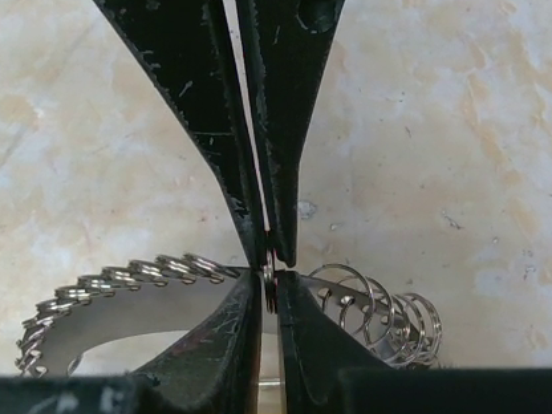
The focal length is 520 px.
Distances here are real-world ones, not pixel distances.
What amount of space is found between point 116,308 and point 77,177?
84mm

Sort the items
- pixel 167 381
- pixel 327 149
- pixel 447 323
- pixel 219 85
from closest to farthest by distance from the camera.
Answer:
pixel 167 381 < pixel 219 85 < pixel 447 323 < pixel 327 149

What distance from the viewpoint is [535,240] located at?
0.228m

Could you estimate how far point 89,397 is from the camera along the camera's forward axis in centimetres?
3.6

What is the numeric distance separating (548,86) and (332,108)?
0.108m

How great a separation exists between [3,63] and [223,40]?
0.199 metres

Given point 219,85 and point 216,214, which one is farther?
point 216,214

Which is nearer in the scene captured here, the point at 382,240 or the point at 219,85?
the point at 219,85

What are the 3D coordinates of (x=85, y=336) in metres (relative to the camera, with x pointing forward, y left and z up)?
(0.175, 0.064, -0.044)

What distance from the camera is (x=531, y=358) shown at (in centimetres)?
21.4

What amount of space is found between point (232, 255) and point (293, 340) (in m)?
0.132

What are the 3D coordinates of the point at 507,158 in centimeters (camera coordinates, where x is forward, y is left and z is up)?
(23.9, -10.8, 2.3)

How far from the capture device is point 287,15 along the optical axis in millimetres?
87

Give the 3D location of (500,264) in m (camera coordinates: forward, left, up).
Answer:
(0.225, -0.098, -0.025)

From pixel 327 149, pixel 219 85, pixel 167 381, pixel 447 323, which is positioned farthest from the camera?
pixel 327 149

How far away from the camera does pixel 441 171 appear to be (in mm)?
237

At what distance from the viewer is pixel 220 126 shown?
106mm

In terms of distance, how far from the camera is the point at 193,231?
226 mm

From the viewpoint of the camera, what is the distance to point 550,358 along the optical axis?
0.701 ft

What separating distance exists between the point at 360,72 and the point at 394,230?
0.260ft

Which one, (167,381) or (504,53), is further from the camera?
(504,53)

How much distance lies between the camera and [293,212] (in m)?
0.130

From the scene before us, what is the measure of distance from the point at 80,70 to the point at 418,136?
0.162 m
